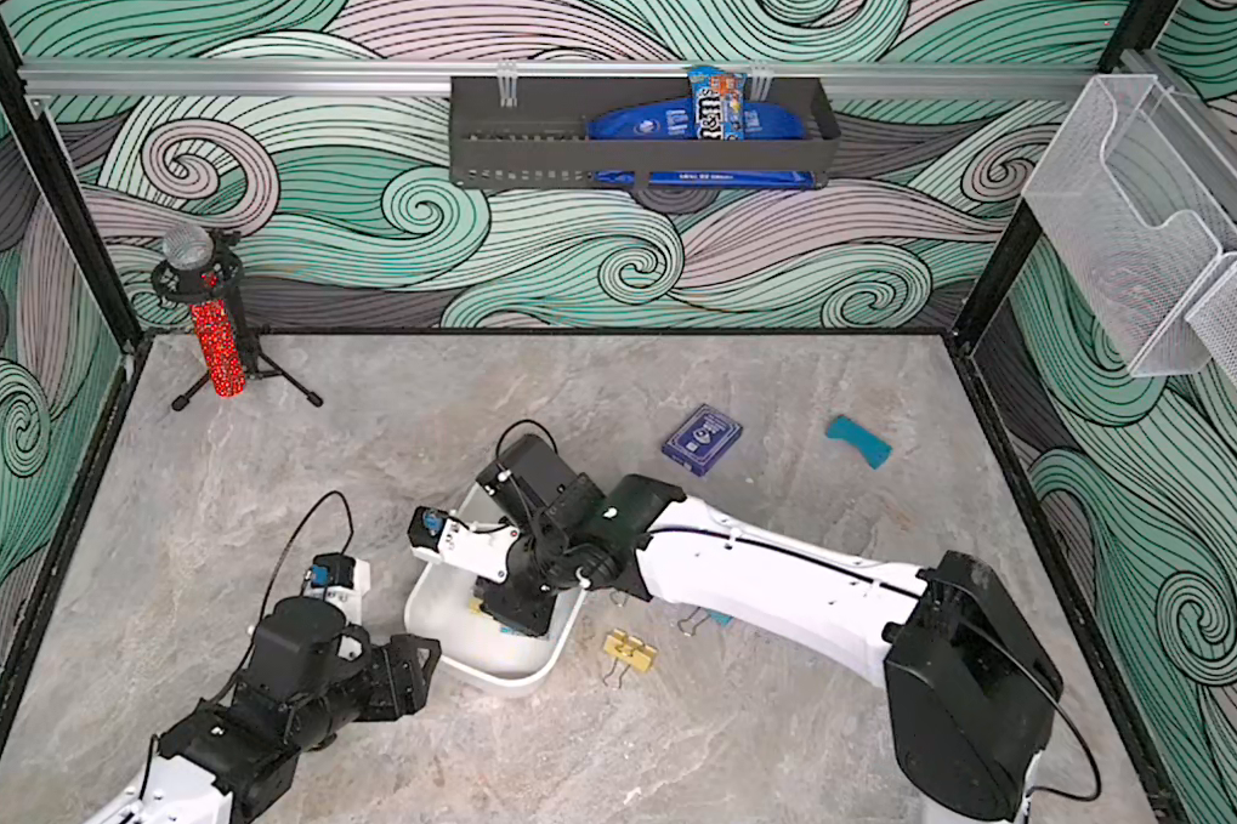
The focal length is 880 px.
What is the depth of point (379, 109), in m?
1.023
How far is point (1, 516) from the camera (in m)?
0.981
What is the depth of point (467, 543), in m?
0.767
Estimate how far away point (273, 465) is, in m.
1.093
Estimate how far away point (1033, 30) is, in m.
0.952
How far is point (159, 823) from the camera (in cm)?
54.4
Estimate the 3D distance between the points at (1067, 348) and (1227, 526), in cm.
29.3
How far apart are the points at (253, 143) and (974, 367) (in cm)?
103.1
